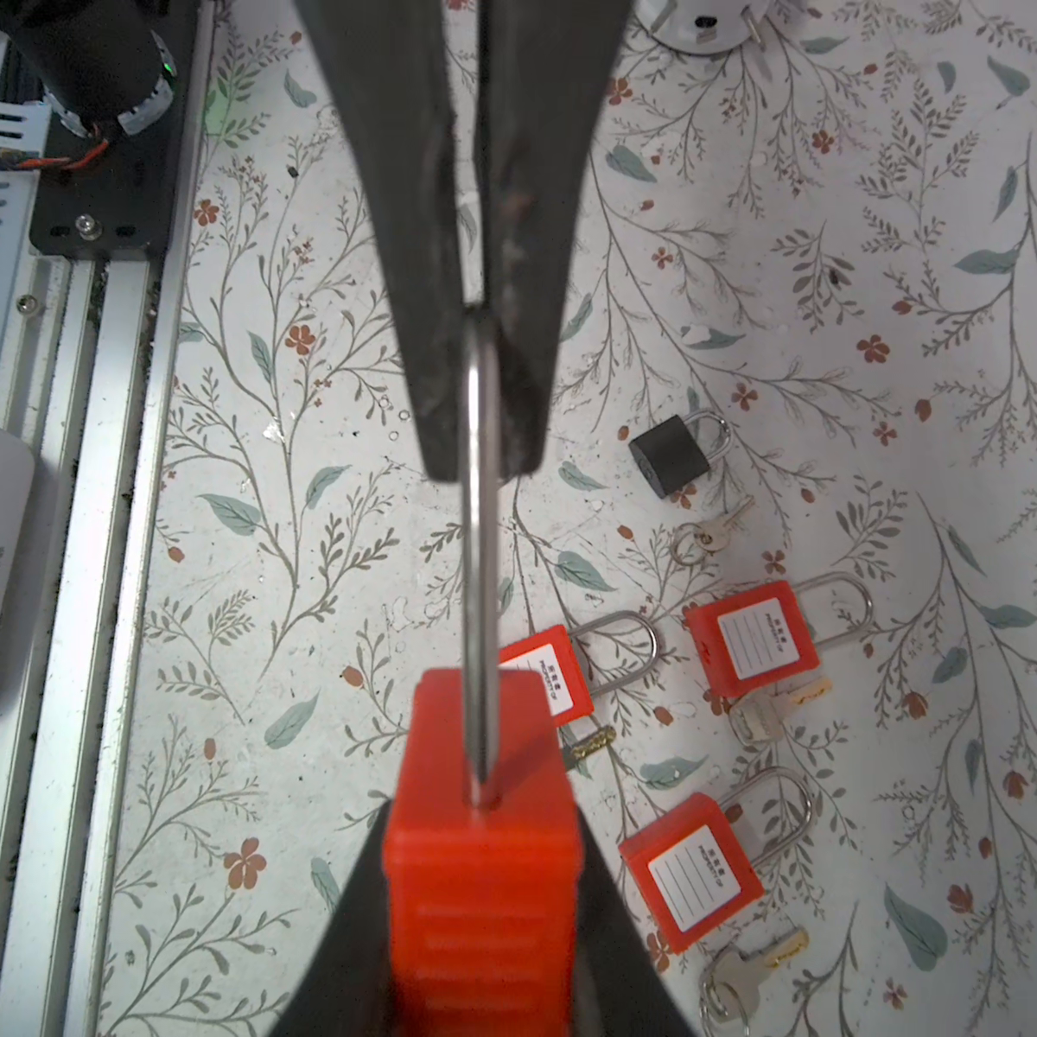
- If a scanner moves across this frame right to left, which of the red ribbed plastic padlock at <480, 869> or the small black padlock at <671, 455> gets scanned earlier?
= the small black padlock
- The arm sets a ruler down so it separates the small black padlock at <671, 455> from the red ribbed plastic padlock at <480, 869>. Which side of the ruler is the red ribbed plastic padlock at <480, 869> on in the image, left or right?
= left
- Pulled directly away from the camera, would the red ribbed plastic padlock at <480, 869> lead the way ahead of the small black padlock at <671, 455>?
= no
